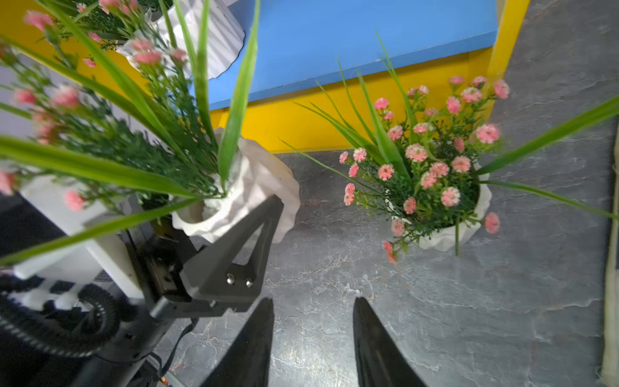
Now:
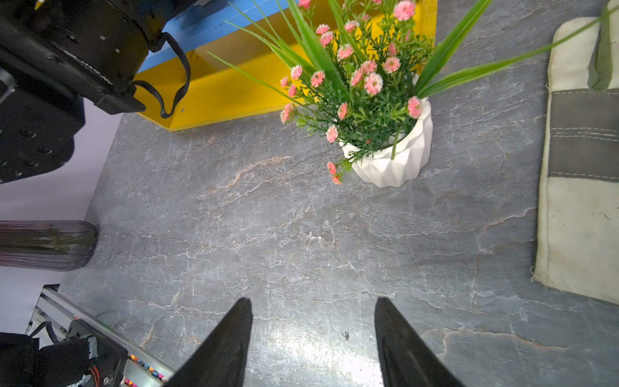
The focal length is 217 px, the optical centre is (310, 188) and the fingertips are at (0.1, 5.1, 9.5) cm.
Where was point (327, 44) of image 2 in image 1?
[396, 139]
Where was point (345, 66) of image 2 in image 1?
[414, 164]
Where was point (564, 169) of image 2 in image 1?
out of view
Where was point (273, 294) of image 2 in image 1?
[307, 343]
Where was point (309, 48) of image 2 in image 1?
[380, 143]
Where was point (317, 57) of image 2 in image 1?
[387, 152]
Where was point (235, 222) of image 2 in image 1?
[270, 259]
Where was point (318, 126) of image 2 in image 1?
[377, 206]
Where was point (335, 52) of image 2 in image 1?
[404, 148]
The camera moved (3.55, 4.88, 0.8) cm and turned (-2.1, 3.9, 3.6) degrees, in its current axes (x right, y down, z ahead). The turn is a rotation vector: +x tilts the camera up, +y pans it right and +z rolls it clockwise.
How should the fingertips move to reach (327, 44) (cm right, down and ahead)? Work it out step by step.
In image 1: (396, 139)
Lens distortion: small
Corrected for the turn = (396, 139) rotated by (2.1, -3.9, -3.6) degrees = (377, 127)
Parallax in y = 127 − 44 = 83 px
Pixels from centre = 127 − 188 = -61 px
Depth = (focal length × move down − pixels from centre × move ahead) / parallax = (217 × 4.88 − (-61) × 0.8) / 83 = (1058.96 − (-48.8)) / 83 = 1107.76 / 83 = 13.3 cm
Right of the camera ≈ 1.0 cm
Down from the camera ≈ -8.2 cm
From the fingertips = (right, down, depth) − fingertips = (1.0, -8.2, 13.3) − (0.1, 5.1, 9.5) = (0.9, -13.3, 3.8) cm
Would closing now pinch that exact spot? no
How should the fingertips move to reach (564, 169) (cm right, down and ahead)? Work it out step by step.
In image 1: out of view, so can't triangulate
Estimated depth ≈ 18.4 cm
Right of the camera ≈ 21.6 cm
Down from the camera ≈ -1.4 cm
From the fingertips = (right, down, depth) − fingertips = (21.6, -1.4, 18.4) − (0.1, 5.1, 9.5) = (21.5, -6.5, 8.9) cm
Would closing now pinch that exact spot? no
